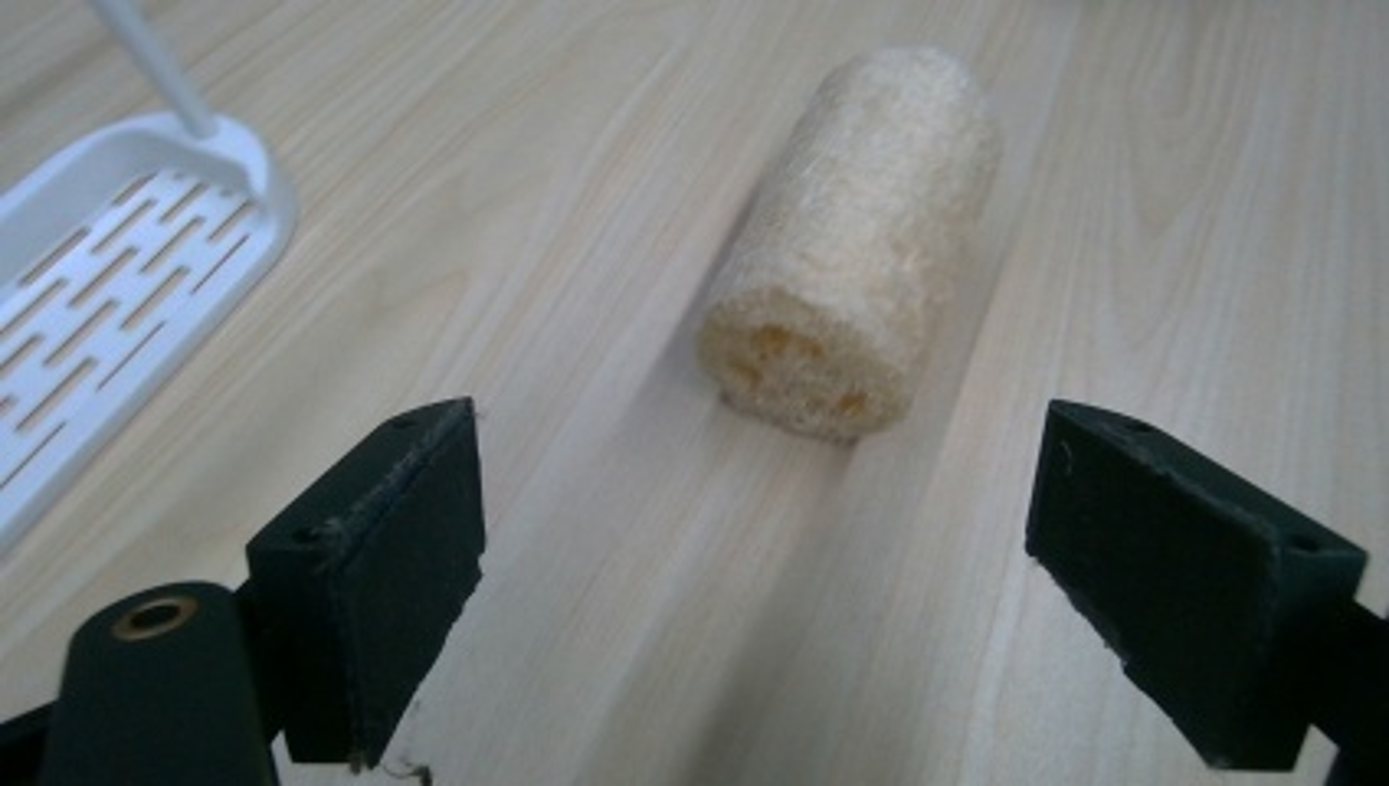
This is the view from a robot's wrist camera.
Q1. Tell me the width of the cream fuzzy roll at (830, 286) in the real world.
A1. The cream fuzzy roll at (830, 286): about 4.4 cm.

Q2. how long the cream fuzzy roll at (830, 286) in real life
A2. I make the cream fuzzy roll at (830, 286) about 8.9 cm.

